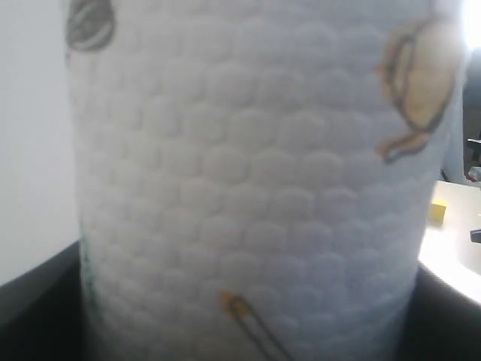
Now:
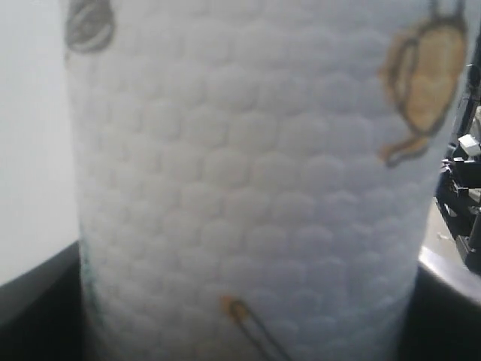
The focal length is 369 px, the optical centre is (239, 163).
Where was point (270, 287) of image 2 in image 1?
moved
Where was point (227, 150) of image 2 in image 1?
moved
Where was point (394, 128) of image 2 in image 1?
moved
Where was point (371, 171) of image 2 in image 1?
moved
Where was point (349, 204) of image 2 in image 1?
moved
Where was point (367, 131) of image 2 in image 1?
moved
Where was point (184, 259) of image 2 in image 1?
moved
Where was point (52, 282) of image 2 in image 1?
on the gripper
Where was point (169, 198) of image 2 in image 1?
moved
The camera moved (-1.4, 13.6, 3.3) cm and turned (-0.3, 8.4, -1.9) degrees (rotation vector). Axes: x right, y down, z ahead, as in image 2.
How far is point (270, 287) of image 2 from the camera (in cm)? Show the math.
In image 1: it moved, so can't triangulate
Estimated depth ~ 6.4 cm
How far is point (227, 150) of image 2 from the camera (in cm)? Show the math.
In image 1: it moved, so can't triangulate
Estimated depth ~ 5.8 cm
